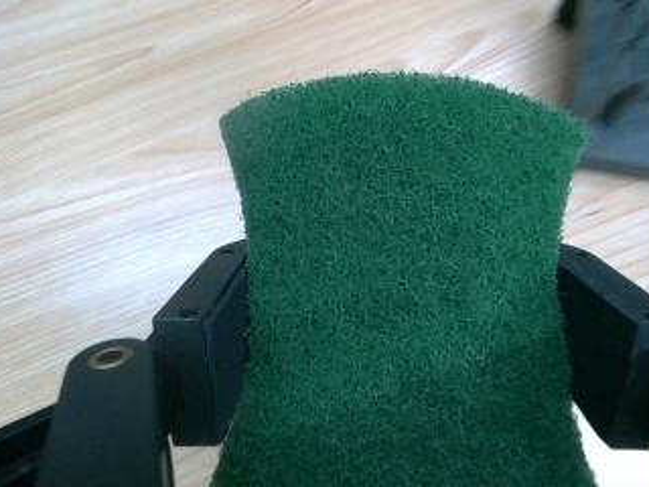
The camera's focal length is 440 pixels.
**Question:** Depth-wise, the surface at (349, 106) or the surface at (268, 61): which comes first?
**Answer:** The surface at (349, 106), by the look of it.

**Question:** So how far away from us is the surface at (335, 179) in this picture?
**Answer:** Approximately 0.072m.

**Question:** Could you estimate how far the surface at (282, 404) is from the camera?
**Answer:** It's 0.071m away.

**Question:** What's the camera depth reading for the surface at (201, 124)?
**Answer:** About 0.220m from the camera.

